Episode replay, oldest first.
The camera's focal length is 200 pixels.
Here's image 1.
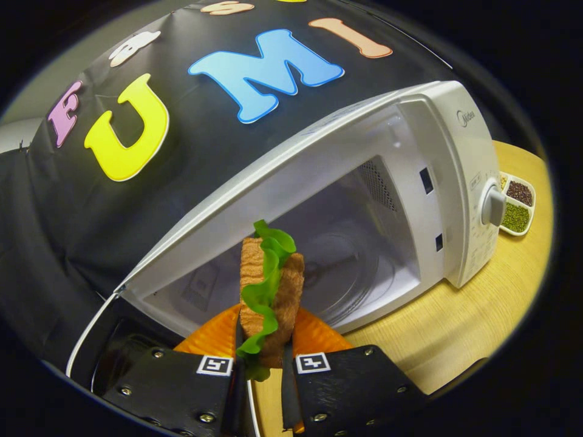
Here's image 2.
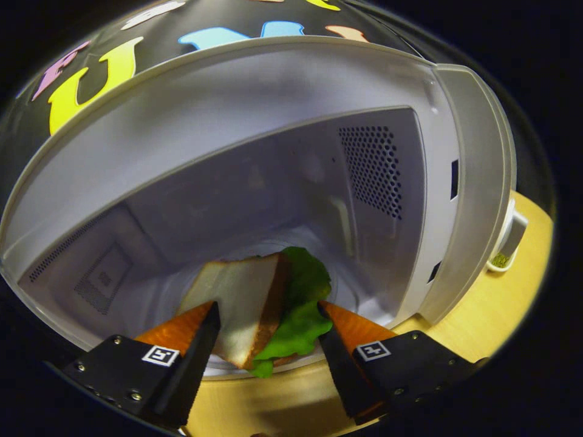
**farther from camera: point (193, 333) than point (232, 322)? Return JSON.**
{"result": false}

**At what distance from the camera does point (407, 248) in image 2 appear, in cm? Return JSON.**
{"result_cm": 10.5}

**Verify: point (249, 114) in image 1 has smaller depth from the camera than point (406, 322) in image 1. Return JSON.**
{"result": false}

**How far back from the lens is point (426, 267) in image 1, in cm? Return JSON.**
{"result_cm": 17.1}

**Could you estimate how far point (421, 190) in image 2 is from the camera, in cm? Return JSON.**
{"result_cm": 8.0}

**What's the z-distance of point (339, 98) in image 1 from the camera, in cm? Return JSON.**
{"result_cm": 40.0}

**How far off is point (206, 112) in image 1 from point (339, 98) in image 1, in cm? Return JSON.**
{"result_cm": 33.2}

